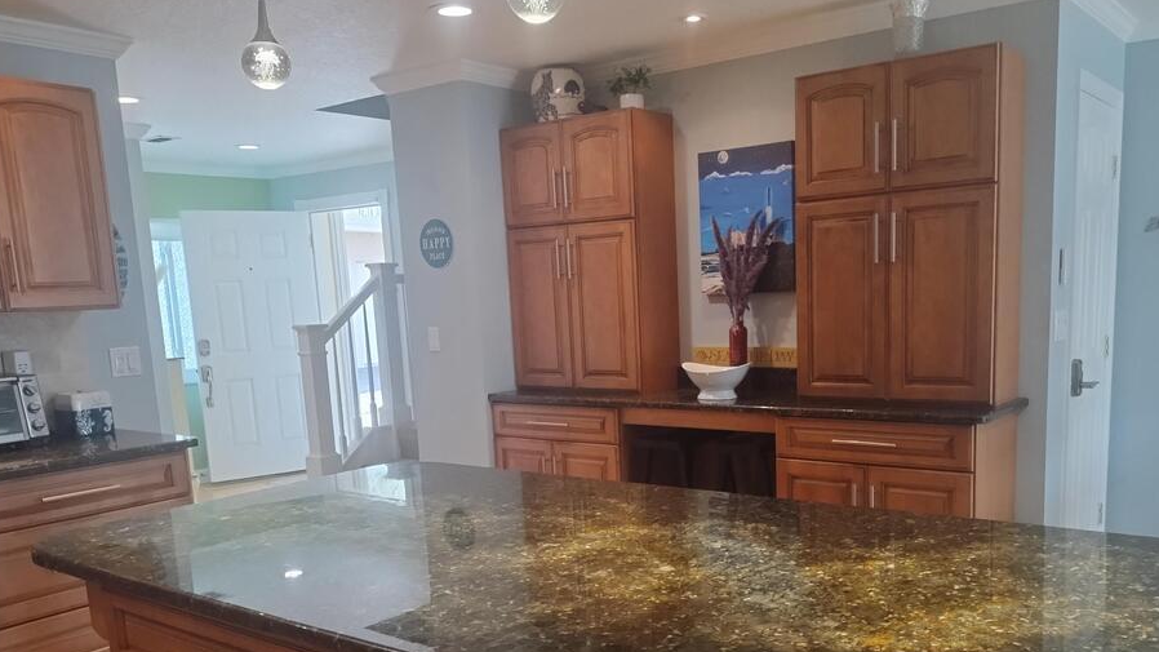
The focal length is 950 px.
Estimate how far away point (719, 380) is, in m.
3.824
